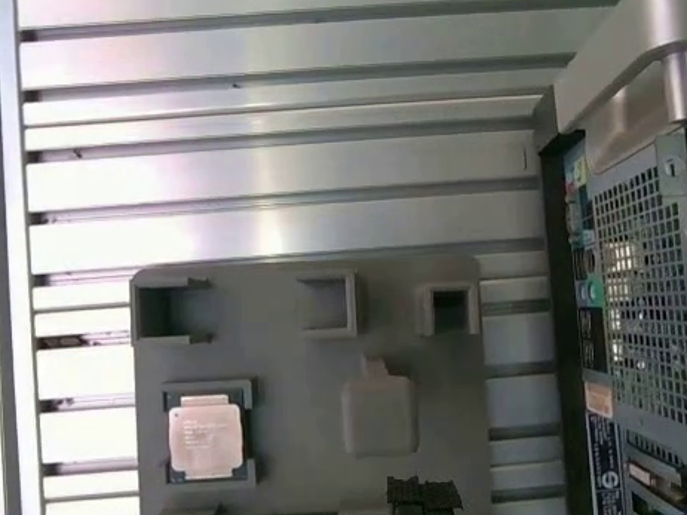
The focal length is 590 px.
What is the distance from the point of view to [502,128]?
38.0 cm

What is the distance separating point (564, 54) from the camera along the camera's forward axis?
0.38 meters

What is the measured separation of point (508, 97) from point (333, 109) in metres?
0.12

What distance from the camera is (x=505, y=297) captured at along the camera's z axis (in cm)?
37.0

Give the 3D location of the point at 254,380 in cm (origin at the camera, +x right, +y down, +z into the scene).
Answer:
(-5.5, 7.7, 36.7)

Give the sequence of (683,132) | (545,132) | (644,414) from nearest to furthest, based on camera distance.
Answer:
(683,132), (644,414), (545,132)

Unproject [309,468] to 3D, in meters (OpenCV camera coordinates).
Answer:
(-0.021, 0.131, 0.362)

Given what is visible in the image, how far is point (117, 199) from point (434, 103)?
0.21m

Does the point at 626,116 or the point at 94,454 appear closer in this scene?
the point at 626,116

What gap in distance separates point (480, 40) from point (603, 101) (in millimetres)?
138

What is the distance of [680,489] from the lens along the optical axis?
0.24 meters

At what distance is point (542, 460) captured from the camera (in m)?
0.36

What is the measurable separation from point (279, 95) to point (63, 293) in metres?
0.19

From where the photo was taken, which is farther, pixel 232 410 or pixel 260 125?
pixel 260 125

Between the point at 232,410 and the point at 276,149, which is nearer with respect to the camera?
the point at 232,410

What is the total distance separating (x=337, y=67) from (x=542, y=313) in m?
0.21

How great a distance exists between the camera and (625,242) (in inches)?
11.00

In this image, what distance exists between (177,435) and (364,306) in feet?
0.45

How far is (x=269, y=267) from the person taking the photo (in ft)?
1.23

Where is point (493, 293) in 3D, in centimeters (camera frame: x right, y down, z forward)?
(9.6, 2.3, 37.1)

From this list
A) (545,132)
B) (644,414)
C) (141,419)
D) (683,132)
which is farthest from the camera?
(141,419)

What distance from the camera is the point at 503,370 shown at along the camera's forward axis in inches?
14.48

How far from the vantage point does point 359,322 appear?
351 mm
